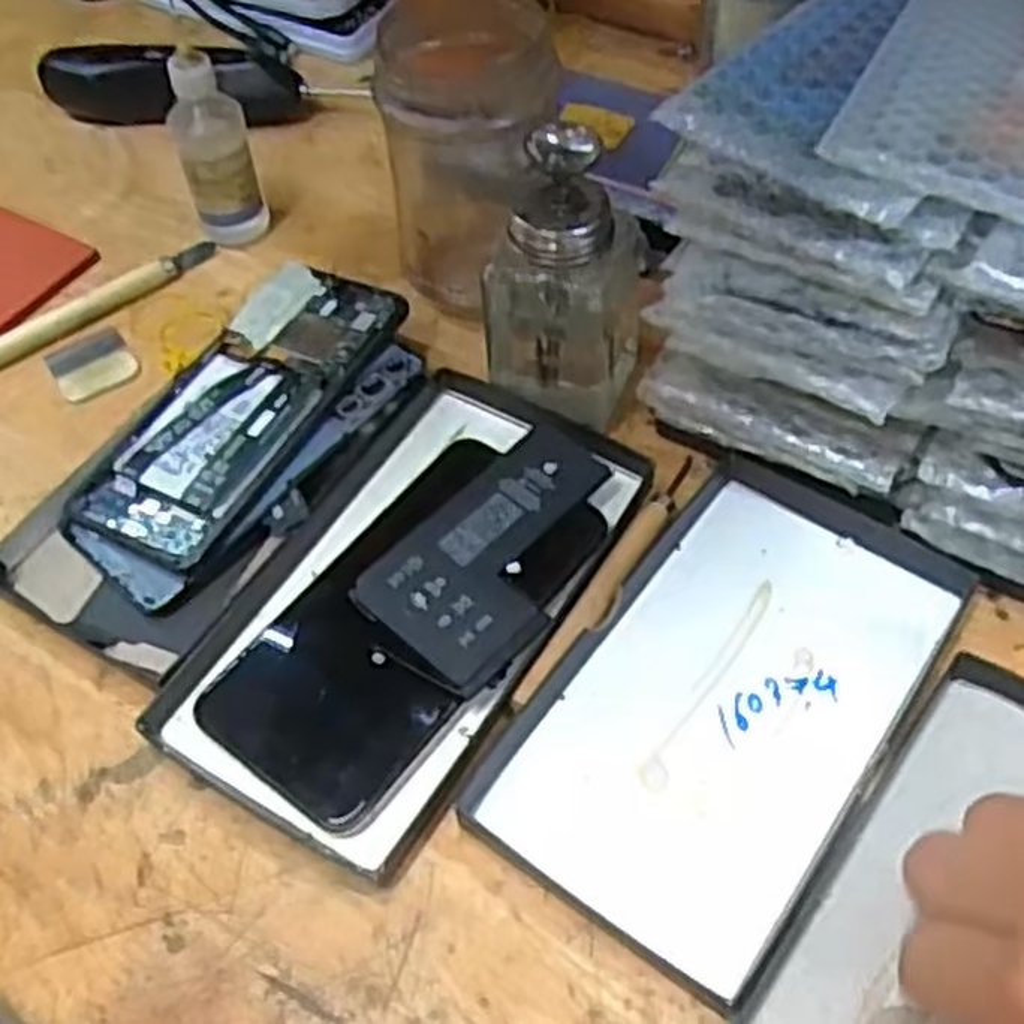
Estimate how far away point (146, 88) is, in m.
0.586
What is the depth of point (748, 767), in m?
0.363
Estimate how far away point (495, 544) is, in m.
0.404
